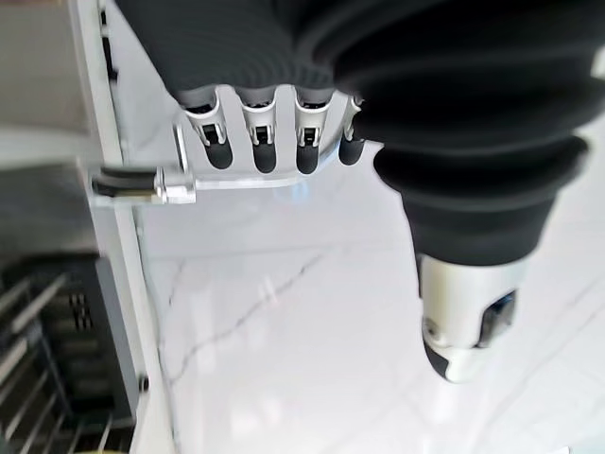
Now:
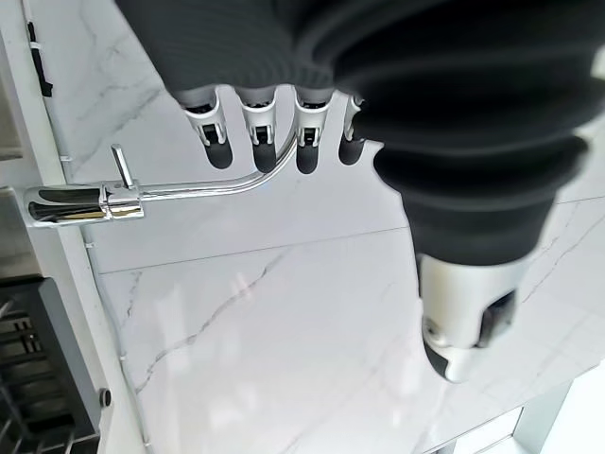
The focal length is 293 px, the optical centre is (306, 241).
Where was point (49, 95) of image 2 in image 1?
[115, 80]
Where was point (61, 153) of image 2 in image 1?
[121, 137]
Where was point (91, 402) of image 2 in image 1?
[131, 386]
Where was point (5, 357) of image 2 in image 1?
[57, 334]
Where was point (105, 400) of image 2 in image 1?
[143, 386]
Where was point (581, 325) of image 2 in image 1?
out of view
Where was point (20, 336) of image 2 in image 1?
[73, 311]
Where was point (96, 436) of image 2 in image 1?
[133, 421]
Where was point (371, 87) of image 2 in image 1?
on the gripper
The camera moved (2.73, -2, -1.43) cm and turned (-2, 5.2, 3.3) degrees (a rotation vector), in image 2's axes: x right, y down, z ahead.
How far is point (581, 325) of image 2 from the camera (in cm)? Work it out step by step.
Same point in image 1: out of view, so can't triangulate
Depth ~ 112.9 cm
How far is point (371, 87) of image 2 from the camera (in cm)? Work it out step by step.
Same point in image 1: it moves with the camera, so can't triangulate
Depth ~ 6.3 cm
